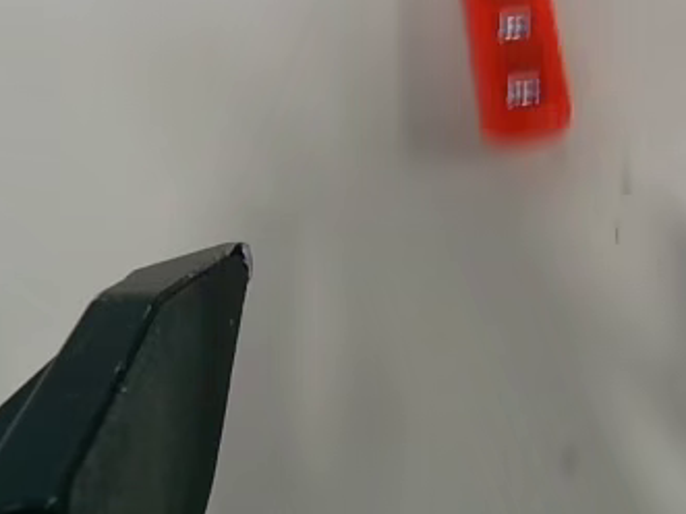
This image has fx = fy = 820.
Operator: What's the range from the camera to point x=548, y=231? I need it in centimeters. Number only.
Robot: 14.7
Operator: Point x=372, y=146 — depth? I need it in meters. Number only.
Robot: 0.157
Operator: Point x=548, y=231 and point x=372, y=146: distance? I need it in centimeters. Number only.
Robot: 3.7
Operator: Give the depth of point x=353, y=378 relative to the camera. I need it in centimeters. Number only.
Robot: 14.8
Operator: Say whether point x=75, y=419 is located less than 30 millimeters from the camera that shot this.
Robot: No
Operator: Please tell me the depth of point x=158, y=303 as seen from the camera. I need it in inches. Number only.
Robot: 3.1
